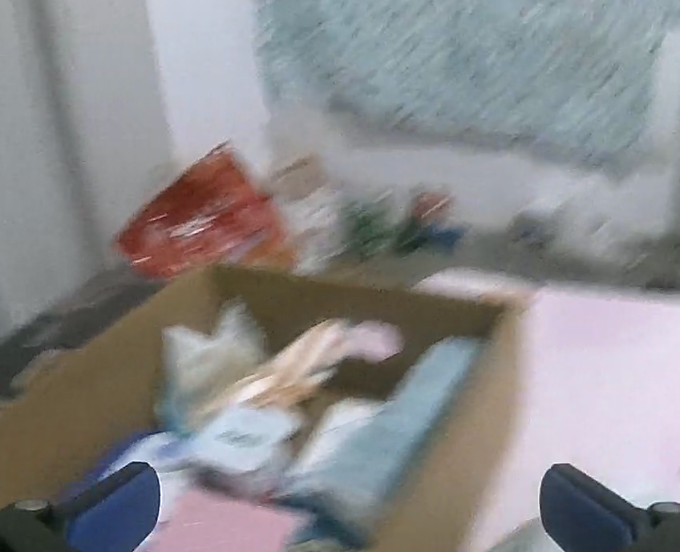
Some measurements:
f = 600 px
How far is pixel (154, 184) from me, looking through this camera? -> About 154 cm
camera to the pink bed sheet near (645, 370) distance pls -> About 53 cm
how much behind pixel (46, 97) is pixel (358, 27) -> About 27 cm
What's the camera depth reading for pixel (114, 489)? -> About 10 cm
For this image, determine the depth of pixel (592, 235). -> About 161 cm
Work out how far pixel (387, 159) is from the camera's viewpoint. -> About 190 cm
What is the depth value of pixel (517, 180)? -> About 179 cm
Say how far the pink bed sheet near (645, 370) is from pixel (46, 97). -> About 154 cm
